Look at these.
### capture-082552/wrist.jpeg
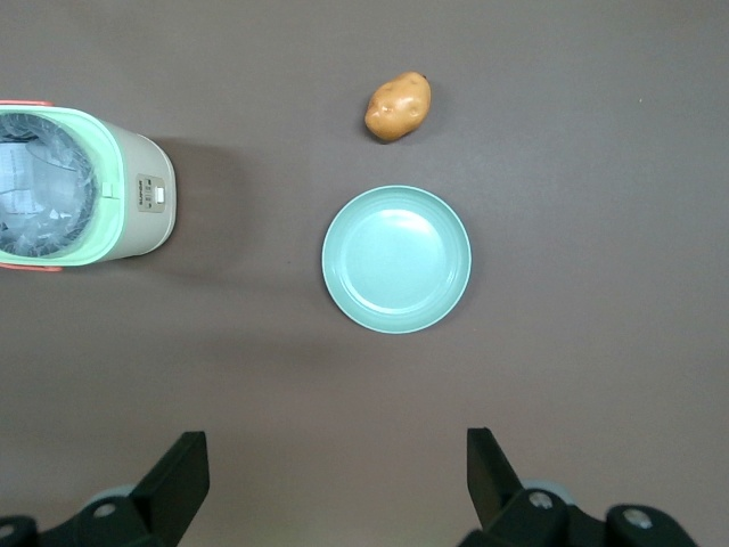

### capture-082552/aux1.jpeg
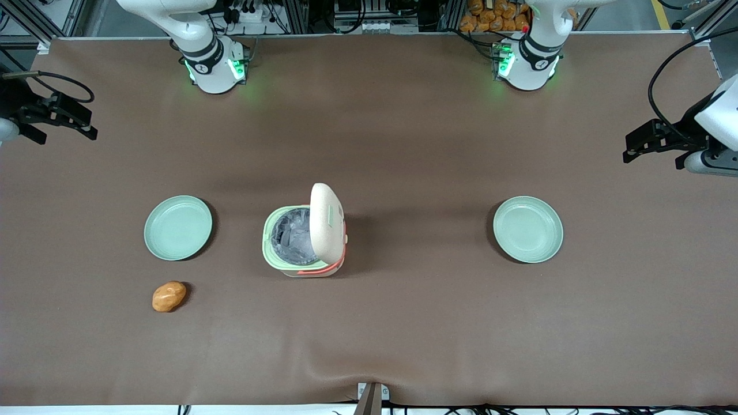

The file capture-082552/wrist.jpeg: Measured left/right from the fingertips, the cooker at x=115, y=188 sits 250 millimeters to the left.
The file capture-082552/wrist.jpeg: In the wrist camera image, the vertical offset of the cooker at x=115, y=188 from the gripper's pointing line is 103 millimeters up.
